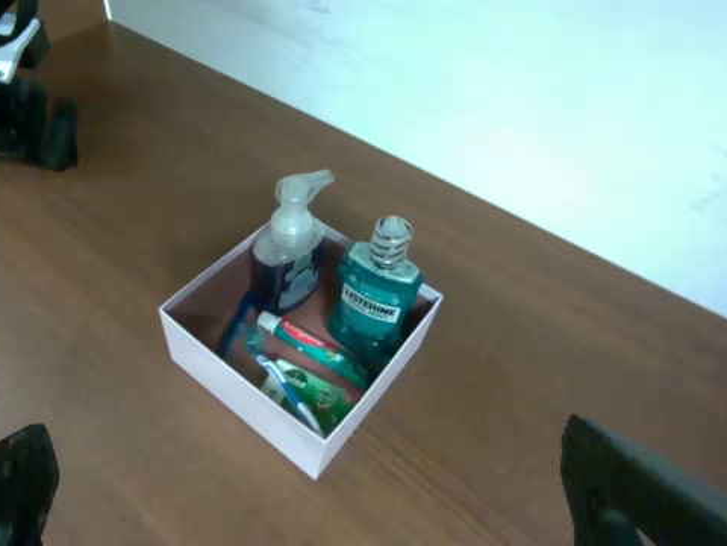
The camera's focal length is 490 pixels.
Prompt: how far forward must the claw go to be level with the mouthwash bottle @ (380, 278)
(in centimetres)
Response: 32.0

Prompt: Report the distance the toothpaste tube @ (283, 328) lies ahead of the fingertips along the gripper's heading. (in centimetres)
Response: 38.1

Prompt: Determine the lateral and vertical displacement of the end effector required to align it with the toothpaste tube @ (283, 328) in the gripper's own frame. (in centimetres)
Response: left: 1.0, down: 20.2

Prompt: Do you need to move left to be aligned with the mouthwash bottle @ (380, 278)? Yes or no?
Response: No

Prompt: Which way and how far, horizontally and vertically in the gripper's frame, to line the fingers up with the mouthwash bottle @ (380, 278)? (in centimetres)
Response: right: 7.7, down: 11.4

